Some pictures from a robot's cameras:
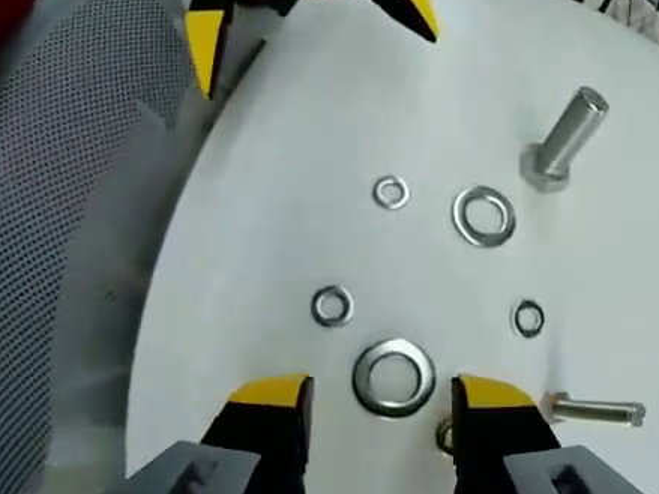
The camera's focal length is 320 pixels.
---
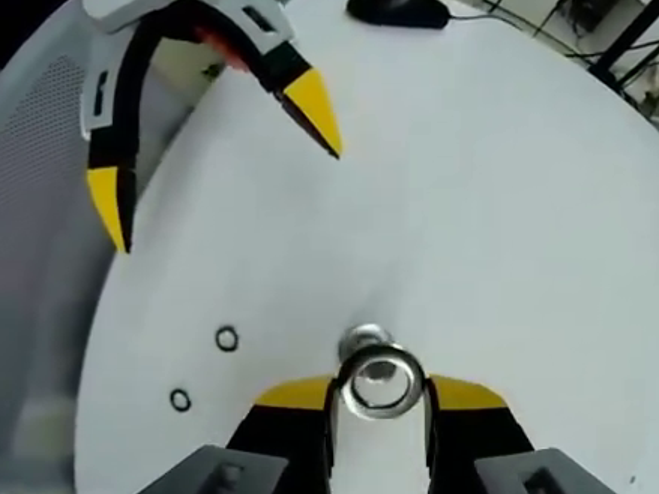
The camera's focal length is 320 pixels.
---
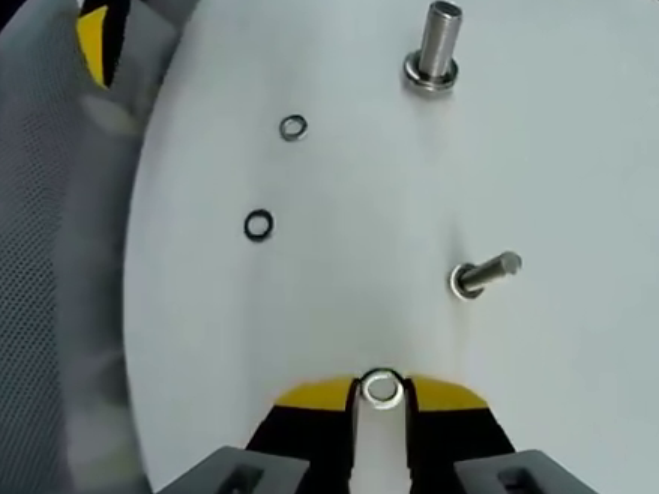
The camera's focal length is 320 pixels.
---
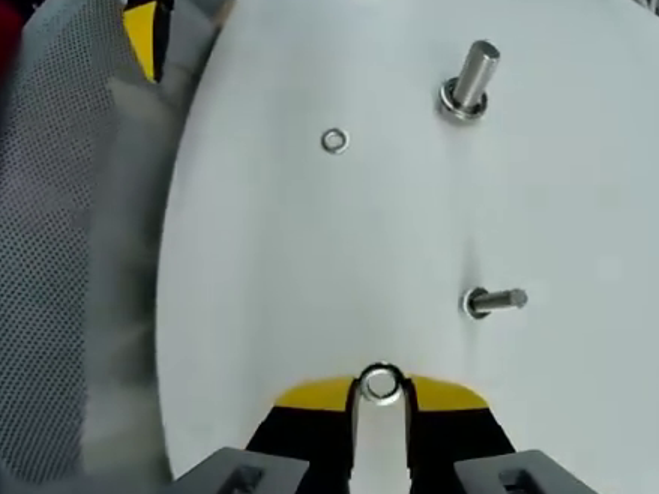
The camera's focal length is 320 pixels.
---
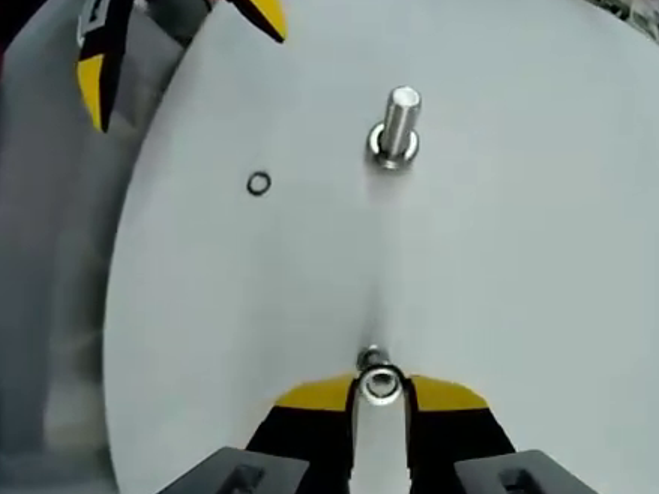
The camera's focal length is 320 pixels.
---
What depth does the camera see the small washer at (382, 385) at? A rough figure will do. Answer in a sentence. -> Looking through the camera, the small washer at (382, 385) is about 12 centimetres away.
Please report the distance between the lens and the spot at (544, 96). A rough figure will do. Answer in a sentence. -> From the lens, the spot at (544, 96) is about 23 centimetres away.
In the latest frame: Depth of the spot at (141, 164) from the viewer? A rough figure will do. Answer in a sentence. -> The distance between the camera and the spot at (141, 164) comes out to 23 centimetres.
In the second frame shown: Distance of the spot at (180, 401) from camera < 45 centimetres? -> yes
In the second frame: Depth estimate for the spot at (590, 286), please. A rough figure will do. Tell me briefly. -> The spot at (590, 286) is at a depth of 21 centimetres.
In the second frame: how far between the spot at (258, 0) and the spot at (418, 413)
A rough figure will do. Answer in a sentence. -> The distance separating the spot at (258, 0) and the spot at (418, 413) is roughly 28 centimetres.
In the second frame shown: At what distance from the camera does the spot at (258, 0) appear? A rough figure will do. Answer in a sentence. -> The spot at (258, 0) appears at a camera distance of 13 centimetres.
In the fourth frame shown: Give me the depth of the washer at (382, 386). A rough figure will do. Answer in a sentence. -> Relative to the camera, the washer at (382, 386) sits at a depth of 13 centimetres.
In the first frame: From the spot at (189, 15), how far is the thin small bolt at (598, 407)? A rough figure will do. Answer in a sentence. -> The Euclidean distance from the spot at (189, 15) to the thin small bolt at (598, 407) measures 27 centimetres.
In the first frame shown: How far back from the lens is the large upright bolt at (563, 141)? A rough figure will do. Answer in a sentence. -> The depth of the large upright bolt at (563, 141) is 12 centimetres.
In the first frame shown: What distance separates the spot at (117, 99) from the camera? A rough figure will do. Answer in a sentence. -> From the look of it, the spot at (117, 99) is 16 centimetres from the camera.
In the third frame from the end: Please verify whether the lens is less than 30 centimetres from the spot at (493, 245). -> yes
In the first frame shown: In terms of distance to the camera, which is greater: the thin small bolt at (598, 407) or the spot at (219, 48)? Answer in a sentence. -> Of the thin small bolt at (598, 407) and the spot at (219, 48), the more distant from the viewpoint is the spot at (219, 48).
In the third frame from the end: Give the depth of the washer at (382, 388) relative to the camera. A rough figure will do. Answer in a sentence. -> Measured from the camera, the washer at (382, 388) is 12 centimetres away.
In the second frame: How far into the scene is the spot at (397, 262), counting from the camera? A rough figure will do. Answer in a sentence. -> The distance between the lens and the spot at (397, 262) is 22 centimetres.
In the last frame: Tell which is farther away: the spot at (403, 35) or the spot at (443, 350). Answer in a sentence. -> When the spot at (403, 35) and the spot at (443, 350) are compared by camera distance, the farther is the spot at (403, 35).
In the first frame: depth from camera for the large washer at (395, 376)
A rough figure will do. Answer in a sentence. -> Measured from the camera, the large washer at (395, 376) is 13 centimetres away.
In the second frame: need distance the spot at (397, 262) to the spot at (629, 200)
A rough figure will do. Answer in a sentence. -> In the real scene, the spot at (397, 262) and the spot at (629, 200) are separated by 28 centimetres, point to point.
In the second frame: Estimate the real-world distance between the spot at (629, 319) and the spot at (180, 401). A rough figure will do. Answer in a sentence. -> The real-world distance between the spot at (629, 319) and the spot at (180, 401) is approximately 41 centimetres.
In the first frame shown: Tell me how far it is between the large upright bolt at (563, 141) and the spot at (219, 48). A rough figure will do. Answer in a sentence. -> The estimated distance from the spot at (219, 48) to the large upright bolt at (563, 141) is 19 centimetres.
